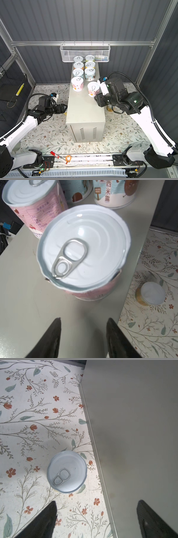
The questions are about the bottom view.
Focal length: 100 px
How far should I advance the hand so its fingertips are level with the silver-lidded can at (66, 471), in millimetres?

approximately 90 mm

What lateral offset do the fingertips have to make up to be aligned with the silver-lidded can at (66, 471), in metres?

left 0.055 m

